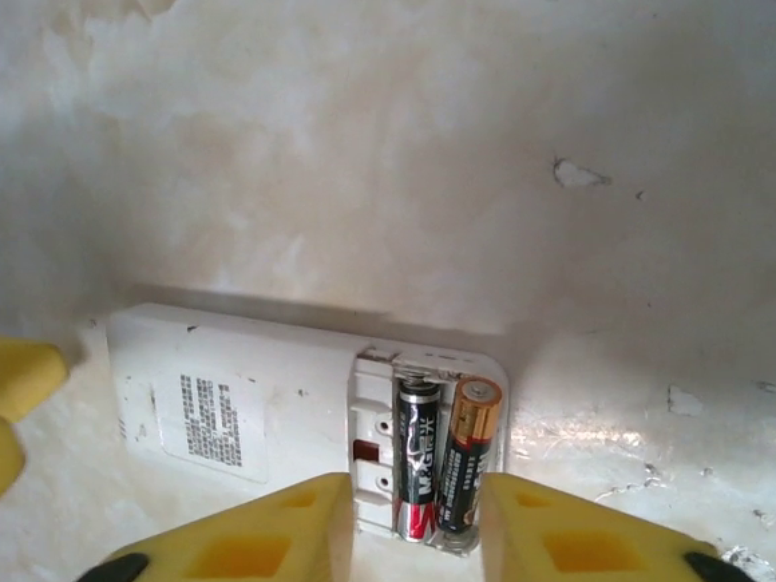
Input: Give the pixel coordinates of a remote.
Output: (246,394)
